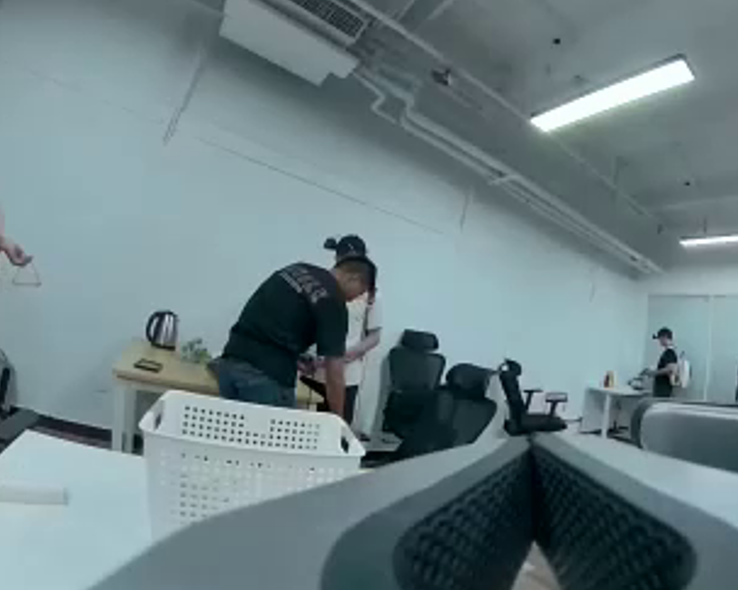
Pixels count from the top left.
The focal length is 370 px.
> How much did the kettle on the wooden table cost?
I can't tell the kettle's price from a photo.
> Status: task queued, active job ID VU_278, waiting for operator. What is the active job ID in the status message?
VU_278
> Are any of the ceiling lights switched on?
Yes, they are on.
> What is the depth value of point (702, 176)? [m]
3.30
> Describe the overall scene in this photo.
This is an indoor room with pale walls, exposed pipes along the ceiling and long bright lights. A few people are standing around tables, with black office chairs nearby and a white perforated basket in the foreground. Dark, textured gripper fingers show at the bottom of the view.
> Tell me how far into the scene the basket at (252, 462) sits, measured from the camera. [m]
0.60
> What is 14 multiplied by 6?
84
